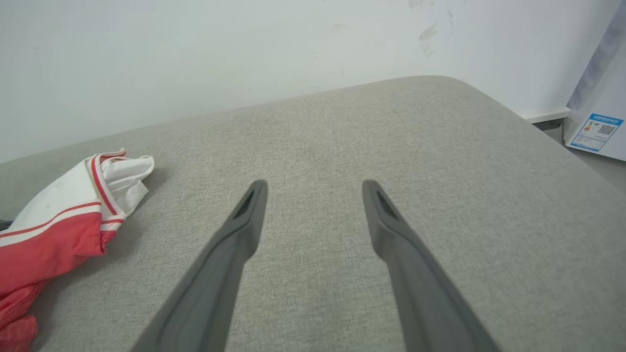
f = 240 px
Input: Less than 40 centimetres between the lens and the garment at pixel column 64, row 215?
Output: Yep
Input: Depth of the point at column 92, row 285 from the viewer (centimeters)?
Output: 19.6
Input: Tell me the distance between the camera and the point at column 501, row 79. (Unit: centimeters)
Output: 63.9
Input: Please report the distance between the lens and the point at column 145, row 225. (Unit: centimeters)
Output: 23.4
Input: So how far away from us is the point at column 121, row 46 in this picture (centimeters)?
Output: 49.4
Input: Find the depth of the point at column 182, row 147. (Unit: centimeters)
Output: 33.7
